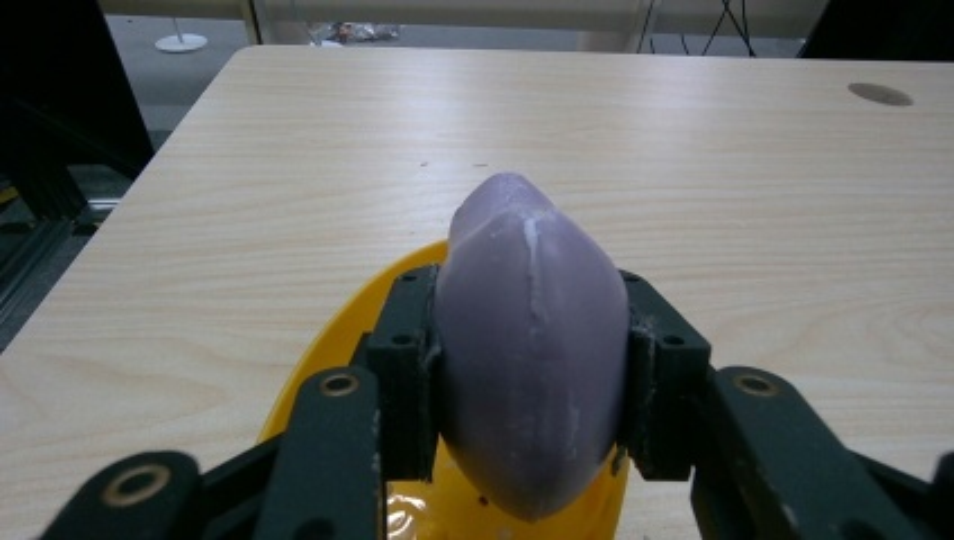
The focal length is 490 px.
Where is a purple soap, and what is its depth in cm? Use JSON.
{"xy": [532, 309], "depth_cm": 7.1}
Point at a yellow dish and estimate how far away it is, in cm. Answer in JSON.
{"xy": [439, 511], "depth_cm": 14.0}
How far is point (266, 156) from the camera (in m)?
0.284
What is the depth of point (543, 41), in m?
2.137
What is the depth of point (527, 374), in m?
0.071
